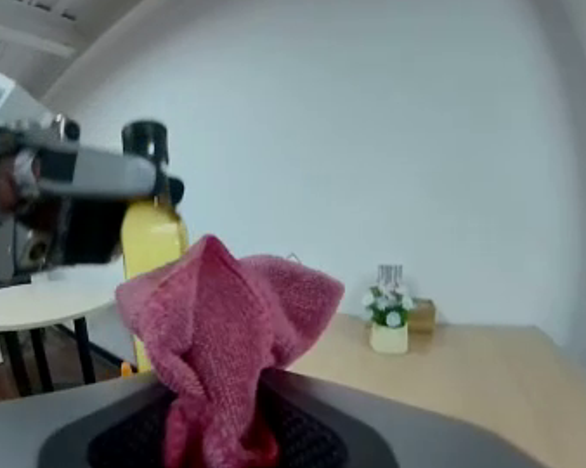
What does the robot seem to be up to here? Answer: It seems to be wiping a bottle with a cloth.
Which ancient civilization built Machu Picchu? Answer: The Inca
The surface at column 300, row 0 and the surface at column 63, row 344: which of them is farther from the lens? Format: JSON Answer: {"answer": "surface at column 63, row 344"}
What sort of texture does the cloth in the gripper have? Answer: Fuzzy, like terry towelling
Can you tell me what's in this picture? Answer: A gripper holds a pinkish-red cloth near a yellow bottle held by another robot arm, with a wooden table, a small potted plant and a pale wall behind.
Farther one, the surface at column 233, row 181 or the surface at column 104, row 118? Format: JSON Answer: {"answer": "surface at column 104, row 118"}
Please report the distance between the lens and the bottle @ column 151, row 224. Measure in cm. Format: JSON Answer: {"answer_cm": 13.8}
Order the surface at column 186, row 35 and the surface at column 9, row 66 by distance to the camera: which is closest? Format: JSON Answer: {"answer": "surface at column 186, row 35"}
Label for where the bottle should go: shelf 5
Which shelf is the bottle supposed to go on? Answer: Shelf 5
